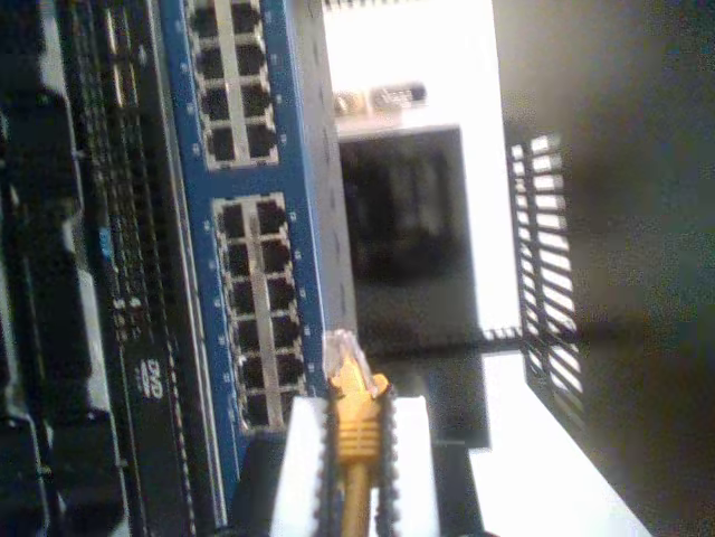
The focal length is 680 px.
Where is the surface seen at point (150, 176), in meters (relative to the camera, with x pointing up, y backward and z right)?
(0.031, -0.234, -0.074)

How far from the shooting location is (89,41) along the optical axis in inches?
8.94

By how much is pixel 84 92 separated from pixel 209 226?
0.196ft

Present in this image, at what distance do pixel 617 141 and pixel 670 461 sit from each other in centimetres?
16.4

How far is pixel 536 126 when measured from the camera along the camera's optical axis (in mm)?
506

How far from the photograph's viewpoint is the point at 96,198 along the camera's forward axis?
9.11 inches

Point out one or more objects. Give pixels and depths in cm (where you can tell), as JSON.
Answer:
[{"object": "clear plug", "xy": [344, 351]}, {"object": "cable", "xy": [355, 431]}, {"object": "blue switch", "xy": [251, 223], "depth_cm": 24.5}]

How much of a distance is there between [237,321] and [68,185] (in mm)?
73

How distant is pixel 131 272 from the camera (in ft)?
0.772

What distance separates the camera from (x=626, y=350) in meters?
0.379

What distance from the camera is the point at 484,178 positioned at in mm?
622

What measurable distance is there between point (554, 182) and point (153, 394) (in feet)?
1.086

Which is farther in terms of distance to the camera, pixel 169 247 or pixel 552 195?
pixel 552 195

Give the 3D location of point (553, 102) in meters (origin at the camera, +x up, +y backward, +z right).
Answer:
(0.110, -0.460, 0.126)

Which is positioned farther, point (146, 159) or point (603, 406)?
point (603, 406)

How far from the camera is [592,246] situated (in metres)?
0.415

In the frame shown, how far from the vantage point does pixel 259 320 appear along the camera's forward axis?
9.81 inches

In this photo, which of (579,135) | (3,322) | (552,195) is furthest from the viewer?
(552,195)
